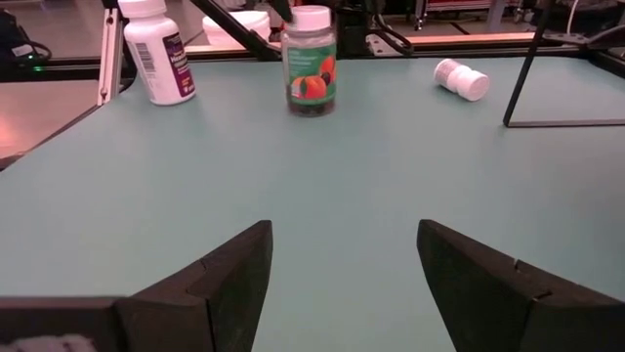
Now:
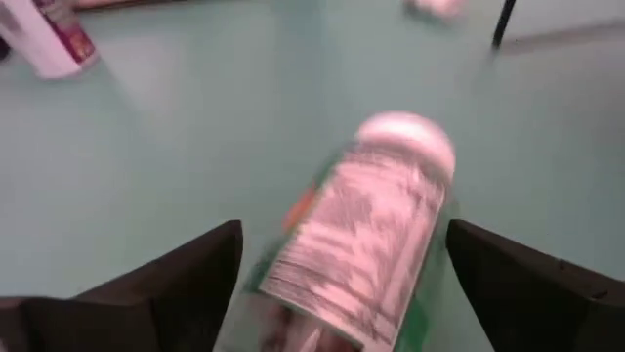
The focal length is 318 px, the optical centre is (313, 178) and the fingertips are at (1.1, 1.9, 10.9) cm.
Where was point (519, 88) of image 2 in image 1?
[519, 157]
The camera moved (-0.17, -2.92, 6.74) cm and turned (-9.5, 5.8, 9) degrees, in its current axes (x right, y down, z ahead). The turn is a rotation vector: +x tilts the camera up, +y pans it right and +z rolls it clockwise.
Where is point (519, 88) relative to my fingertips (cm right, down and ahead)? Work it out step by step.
In image 1: (519, 157)
Lens distortion: small
Corrected for the turn = (519, 157) rotated by (9.5, -5.8, -9) degrees = (472, 77)
Disparity in x = 472 - 519 = -47 px
Pixels from centre = 472 - 313 = 159 px
Depth = (focal length * move right - pixels from centre * move ahead) / disparity = (318 * (-0.17) - 159 * 6.74) / (-47) = (-54.06 - 1071.66) / (-47) = -1125.72 / (-47) = 24.0 cm
Right of the camera ≈ 15.7 cm
Down from the camera ≈ -6.9 cm
From the fingertips = (right, down, depth) - fingertips = (15.7, -6.9, 24.0) - (1.1, 1.9, 10.9) = (14.6, -8.8, 13.1) cm
Between the fingers? no
